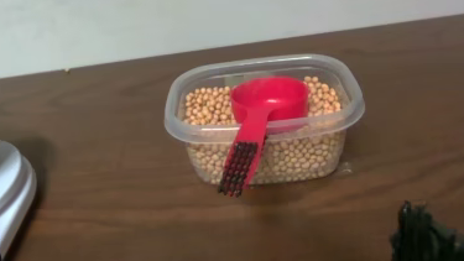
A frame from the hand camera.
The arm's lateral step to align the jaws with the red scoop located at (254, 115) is 50 millimetres right.
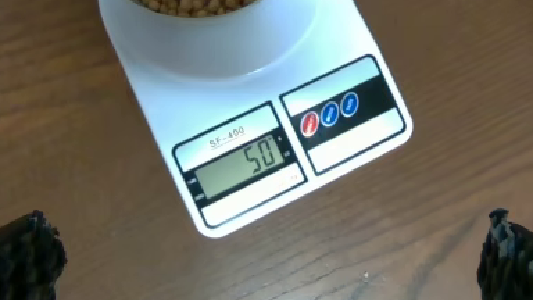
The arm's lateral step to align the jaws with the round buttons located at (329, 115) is 36 millimetres right.
